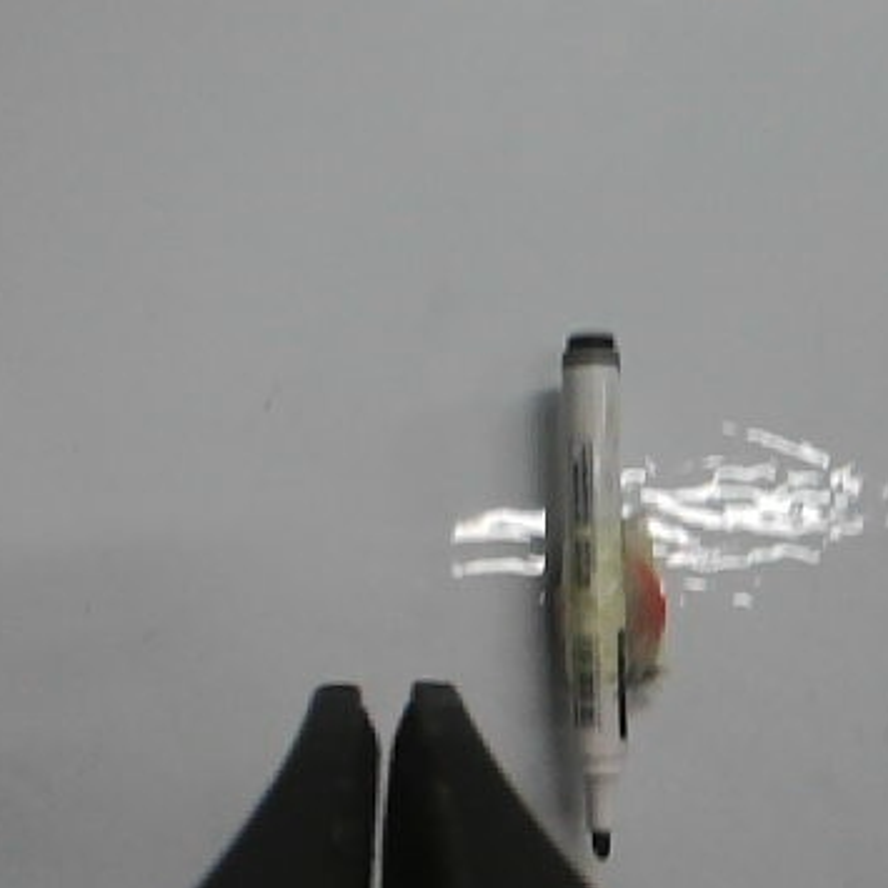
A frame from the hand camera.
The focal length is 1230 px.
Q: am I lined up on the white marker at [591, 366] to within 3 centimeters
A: No.
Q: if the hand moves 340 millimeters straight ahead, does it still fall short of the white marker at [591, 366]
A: No.
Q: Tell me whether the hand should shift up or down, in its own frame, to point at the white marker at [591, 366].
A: Down.
